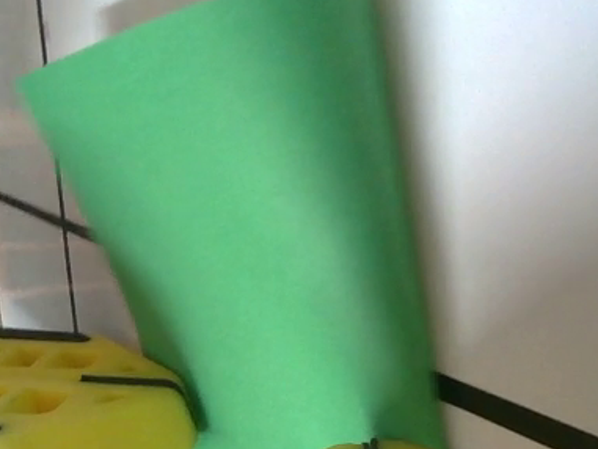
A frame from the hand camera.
camera range gap pixel (90, 267) over pixel (277, 220): 9.4 centimetres
camera range gap pixel (317, 397) over pixel (280, 24): 2.0 centimetres
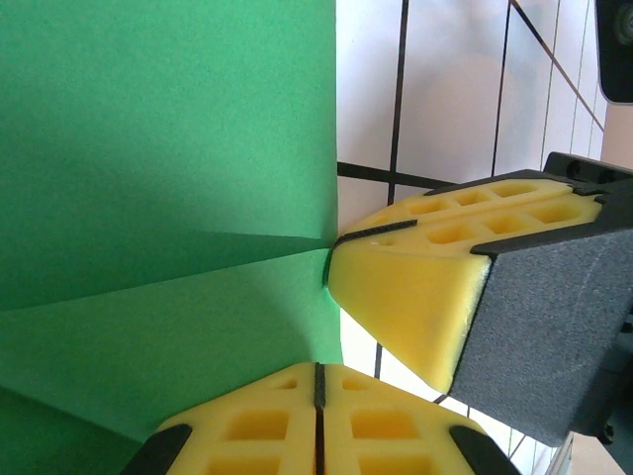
camera range gap pixel (520, 85) over pixel (480, 272): 14.8 centimetres
camera range gap pixel (410, 63) over pixel (85, 151): 7.3 centimetres
